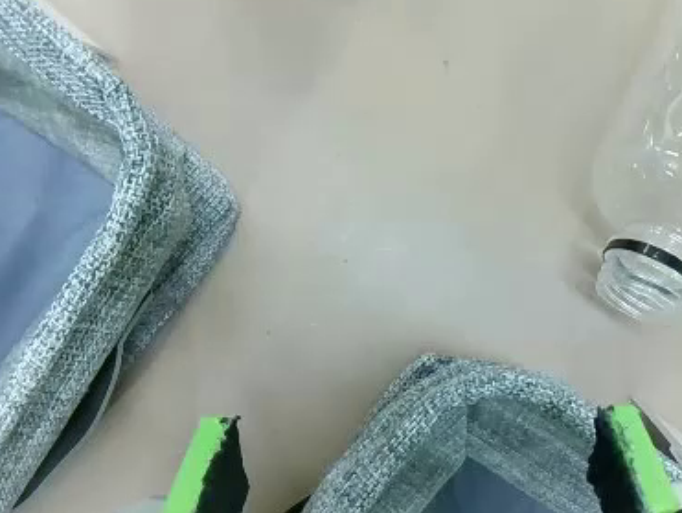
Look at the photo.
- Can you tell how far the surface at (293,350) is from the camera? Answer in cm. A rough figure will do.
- Approx. 26 cm
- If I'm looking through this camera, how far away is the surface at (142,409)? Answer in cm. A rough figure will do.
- Approx. 26 cm
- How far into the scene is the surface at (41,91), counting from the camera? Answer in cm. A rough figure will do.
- Approx. 19 cm
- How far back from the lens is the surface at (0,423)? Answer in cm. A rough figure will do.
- Approx. 16 cm
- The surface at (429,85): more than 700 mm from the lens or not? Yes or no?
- No
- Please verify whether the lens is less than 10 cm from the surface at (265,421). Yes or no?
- No
